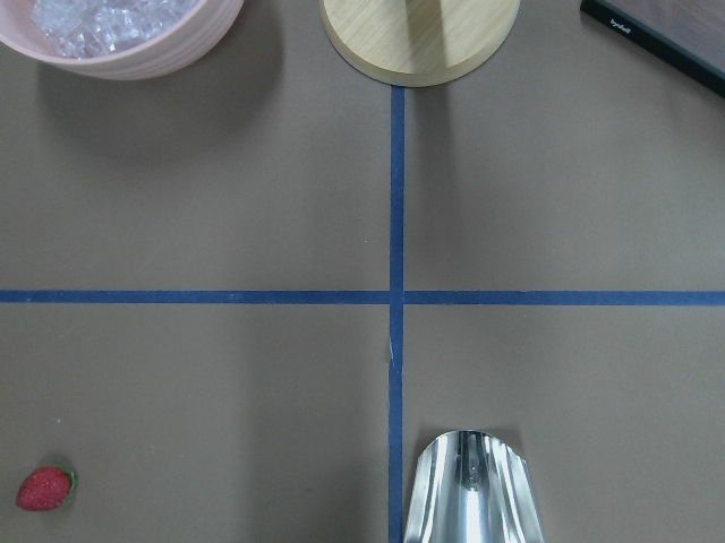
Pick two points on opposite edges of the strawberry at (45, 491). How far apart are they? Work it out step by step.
Real size: about 2.9 cm
Edge pixels: (45, 467), (45, 509)
Apparent size = 509 - 467 = 42 px
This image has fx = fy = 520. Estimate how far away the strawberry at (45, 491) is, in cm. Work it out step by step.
Depth = focal length * real size / apparent size = 520 * 2.9 / 42 = 35.9 cm
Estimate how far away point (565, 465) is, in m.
0.359
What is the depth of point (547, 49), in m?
0.383
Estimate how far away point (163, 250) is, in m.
0.402
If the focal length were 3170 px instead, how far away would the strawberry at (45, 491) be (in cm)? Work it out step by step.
Depth = focal length * real size / apparent size = 3170 * 2.9 / 42 = 218.9 cm
